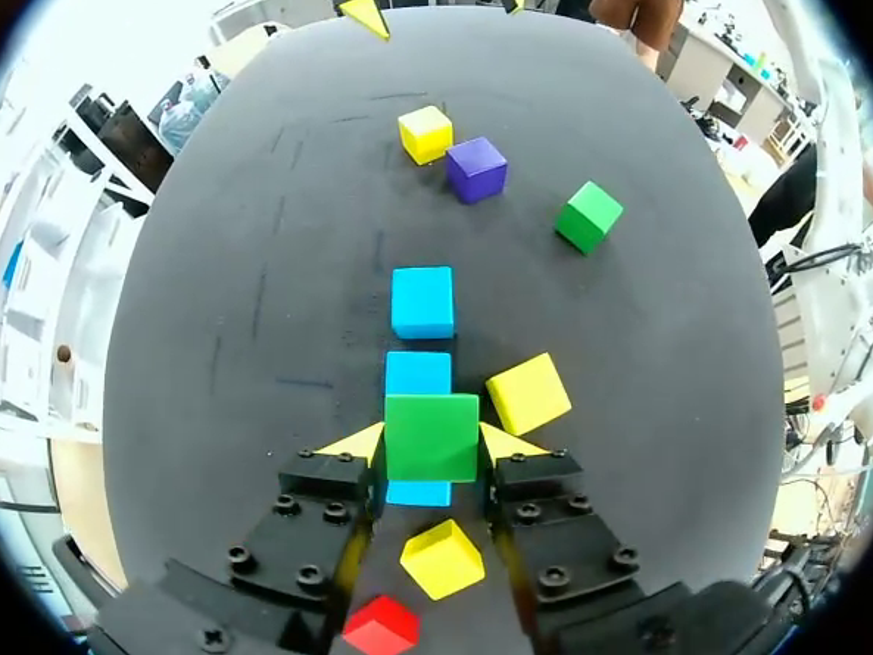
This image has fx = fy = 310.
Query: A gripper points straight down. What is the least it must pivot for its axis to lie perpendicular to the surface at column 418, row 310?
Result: Approximately 1°.
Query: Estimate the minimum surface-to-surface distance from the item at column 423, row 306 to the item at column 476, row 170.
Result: Approximately 62 millimetres.
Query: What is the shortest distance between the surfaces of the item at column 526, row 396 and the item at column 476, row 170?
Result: Approximately 110 millimetres.
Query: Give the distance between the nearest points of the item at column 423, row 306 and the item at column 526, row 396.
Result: Approximately 30 millimetres.
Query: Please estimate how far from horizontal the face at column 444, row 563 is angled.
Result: Approximately 1°.
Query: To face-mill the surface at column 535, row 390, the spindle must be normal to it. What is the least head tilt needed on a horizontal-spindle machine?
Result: Approximately 88°.
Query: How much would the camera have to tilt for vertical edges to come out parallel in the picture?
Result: Approximately 75°.
